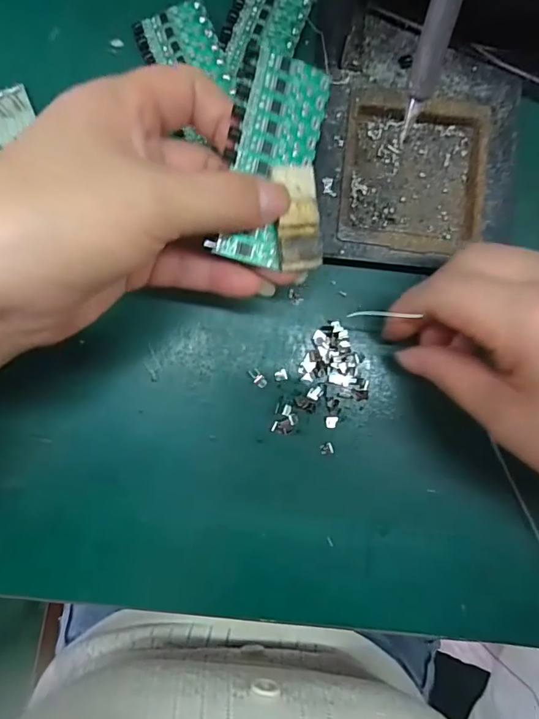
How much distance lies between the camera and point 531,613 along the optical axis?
0.229 meters

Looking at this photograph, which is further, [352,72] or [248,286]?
[352,72]

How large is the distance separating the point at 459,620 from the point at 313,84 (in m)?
0.251

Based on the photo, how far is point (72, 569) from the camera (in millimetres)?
214

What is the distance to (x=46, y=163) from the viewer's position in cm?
13.2

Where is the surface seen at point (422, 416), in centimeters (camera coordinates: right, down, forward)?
(7.6, 2.8, 23.0)

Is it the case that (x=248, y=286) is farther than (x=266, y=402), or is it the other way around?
(x=266, y=402)

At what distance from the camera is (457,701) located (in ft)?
1.796

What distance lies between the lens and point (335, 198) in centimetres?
22.1

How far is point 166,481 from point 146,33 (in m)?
0.218

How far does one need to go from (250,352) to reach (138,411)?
62 mm

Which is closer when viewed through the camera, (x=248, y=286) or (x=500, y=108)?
(x=248, y=286)

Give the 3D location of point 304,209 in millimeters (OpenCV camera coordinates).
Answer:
(14, -59, 183)

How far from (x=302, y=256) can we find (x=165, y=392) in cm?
9.5

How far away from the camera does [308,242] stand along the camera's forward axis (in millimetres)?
183

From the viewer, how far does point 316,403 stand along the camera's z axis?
22.7 centimetres

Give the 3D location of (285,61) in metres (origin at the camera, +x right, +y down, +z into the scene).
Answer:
(0.006, -0.115, 0.179)

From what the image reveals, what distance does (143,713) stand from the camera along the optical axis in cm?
21.1

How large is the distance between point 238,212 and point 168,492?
0.134m

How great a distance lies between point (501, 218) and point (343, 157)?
0.083 m

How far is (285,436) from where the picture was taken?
8.91 inches
